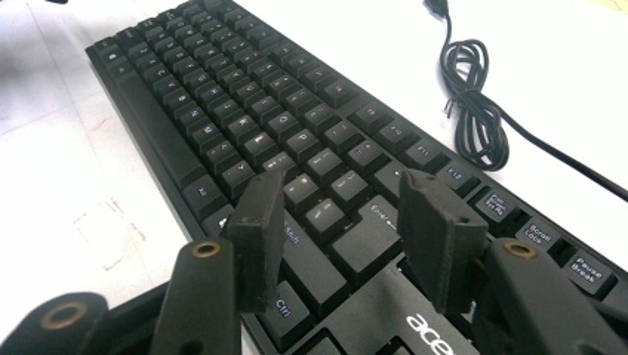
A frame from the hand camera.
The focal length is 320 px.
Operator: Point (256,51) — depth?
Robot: 23.5 centimetres
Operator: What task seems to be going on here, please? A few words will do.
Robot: Reaching toward a keyboard
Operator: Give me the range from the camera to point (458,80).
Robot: 21.3 centimetres
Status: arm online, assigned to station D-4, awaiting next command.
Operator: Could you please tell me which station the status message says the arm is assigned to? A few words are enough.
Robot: Station D-4
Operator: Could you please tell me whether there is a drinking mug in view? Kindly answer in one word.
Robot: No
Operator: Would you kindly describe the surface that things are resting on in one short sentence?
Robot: Things are resting on a pale, whitish surface with some faint reddish marks.
